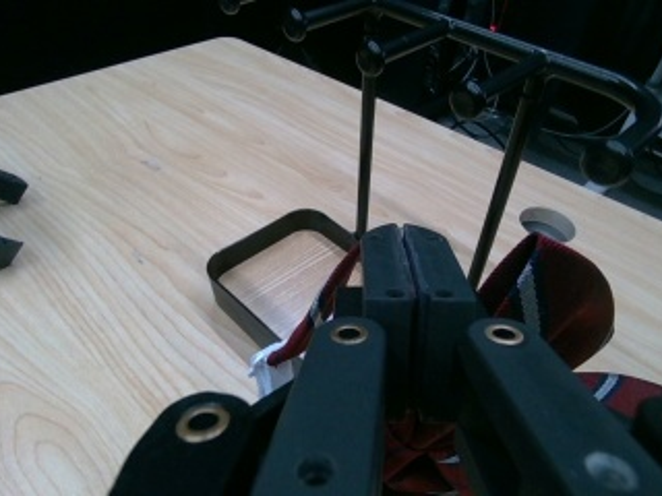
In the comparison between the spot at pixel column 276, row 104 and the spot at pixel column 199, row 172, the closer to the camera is the spot at pixel column 199, row 172.
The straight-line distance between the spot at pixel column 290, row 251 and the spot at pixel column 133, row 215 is 14.3 centimetres.
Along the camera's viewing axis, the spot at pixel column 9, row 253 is 32.7 centimetres out.
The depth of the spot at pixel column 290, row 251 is 34.1 centimetres.
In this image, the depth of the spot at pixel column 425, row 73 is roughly 163.8 centimetres.
